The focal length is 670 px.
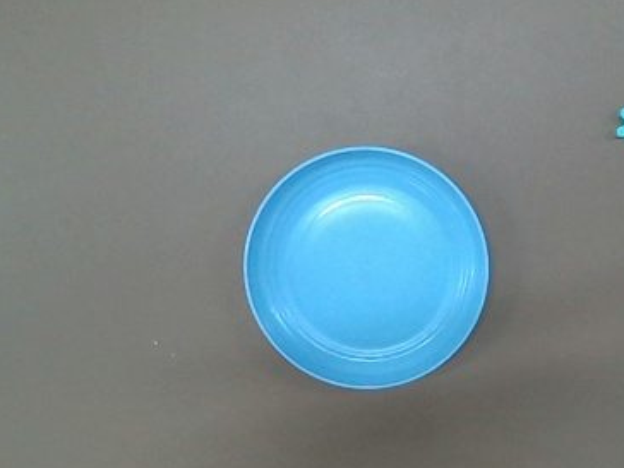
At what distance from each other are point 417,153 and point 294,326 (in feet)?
0.577

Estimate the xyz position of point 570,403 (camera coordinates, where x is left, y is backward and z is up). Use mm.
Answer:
(-222, -542, -146)

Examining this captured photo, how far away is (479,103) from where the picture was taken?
0.535 metres

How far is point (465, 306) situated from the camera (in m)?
0.530

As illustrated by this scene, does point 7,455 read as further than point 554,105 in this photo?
Yes

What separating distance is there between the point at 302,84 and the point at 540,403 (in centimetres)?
33.6

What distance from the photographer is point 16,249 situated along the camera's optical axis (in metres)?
0.600

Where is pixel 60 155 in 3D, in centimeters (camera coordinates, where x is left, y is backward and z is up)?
(20.6, -58.7, 6.4)

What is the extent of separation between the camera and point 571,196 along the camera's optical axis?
0.530 meters

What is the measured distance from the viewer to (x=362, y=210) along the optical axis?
547mm

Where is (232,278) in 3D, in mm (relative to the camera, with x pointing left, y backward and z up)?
(66, -575, -39)

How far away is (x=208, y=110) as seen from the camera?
0.567 meters

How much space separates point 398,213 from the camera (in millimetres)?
543

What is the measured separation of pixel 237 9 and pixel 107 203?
7.59 inches

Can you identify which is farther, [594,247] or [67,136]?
[67,136]

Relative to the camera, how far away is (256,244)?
1.792ft

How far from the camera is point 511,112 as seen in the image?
53.2 centimetres

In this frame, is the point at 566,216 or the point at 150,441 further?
the point at 150,441

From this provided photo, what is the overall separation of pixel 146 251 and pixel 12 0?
0.741 feet

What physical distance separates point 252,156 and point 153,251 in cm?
11.7

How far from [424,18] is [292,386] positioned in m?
0.326
